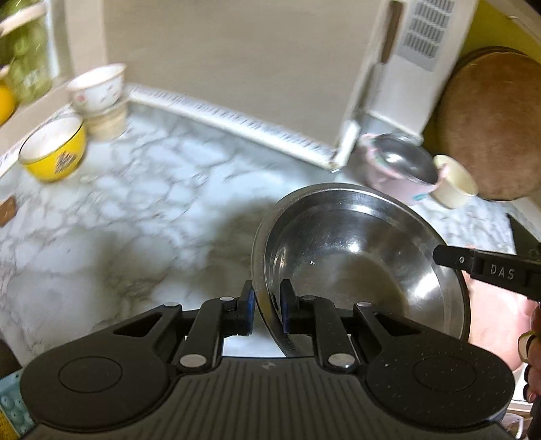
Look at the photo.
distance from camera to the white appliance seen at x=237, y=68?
Roughly 11.5 inches.
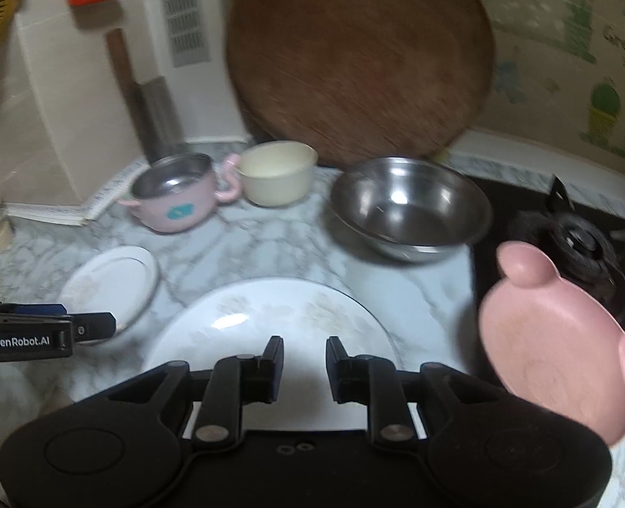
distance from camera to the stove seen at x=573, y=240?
Roughly 11.1 inches.
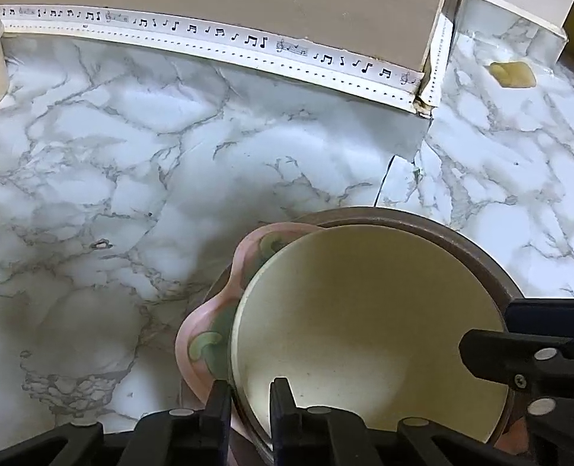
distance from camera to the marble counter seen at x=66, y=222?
Roughly 11.5 inches.
